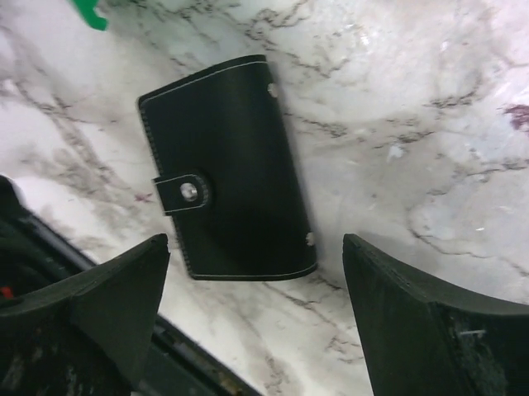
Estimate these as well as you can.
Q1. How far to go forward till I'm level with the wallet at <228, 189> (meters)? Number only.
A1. 0.024

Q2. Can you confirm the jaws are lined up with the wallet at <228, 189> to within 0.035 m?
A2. yes

